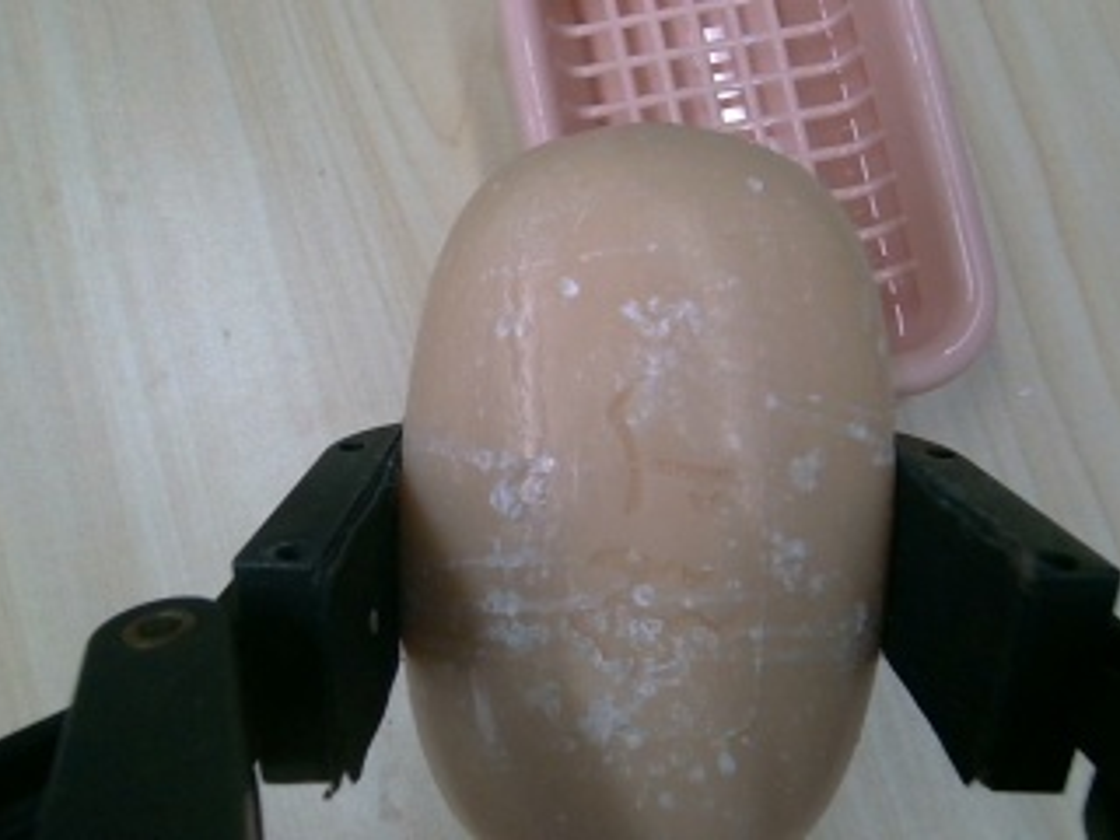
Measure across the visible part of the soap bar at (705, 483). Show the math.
Real span ≈ 5.1 cm
Edges: (404, 483), (890, 483)
Span in the image = 890 − 404 = 486 px
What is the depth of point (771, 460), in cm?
7.1
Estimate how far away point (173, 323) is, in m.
0.18
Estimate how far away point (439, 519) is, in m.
0.08
